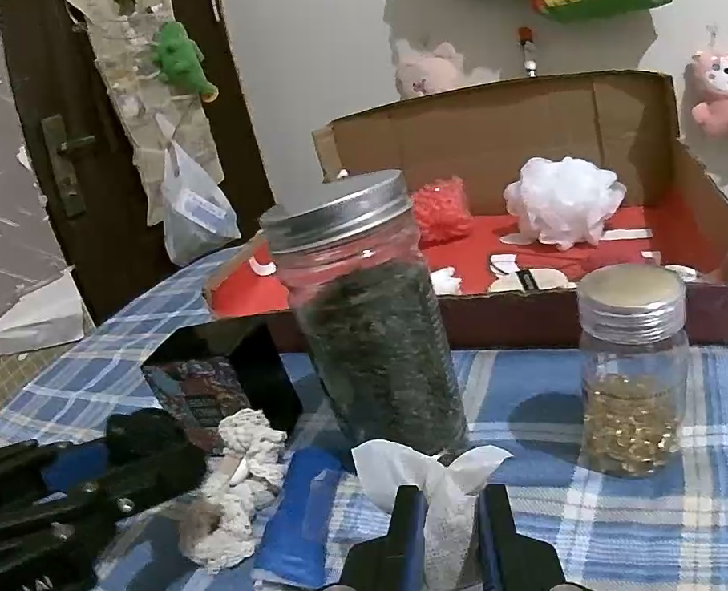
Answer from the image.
Which is the more faraway one, the red pouf seen at 440,207 or the point at 184,155? Format: JSON Answer: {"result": "point at 184,155"}
Along the viewing direction, how far away is the blue plastic pack seen at 299,520, in inches? Format: JSON Answer: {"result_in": 7.4}
Does the cream scrunchie seen at 238,484 appear deeper in the image than the point at 717,175? Format: JSON Answer: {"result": false}
Which is farther out, the point at 346,71 or the crumpled white tissue seen at 431,471? Format: JSON Answer: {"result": "point at 346,71"}
Give me the depth of the open cardboard box seen at 707,183. In inches, please. Format: JSON Answer: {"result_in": 10.1}
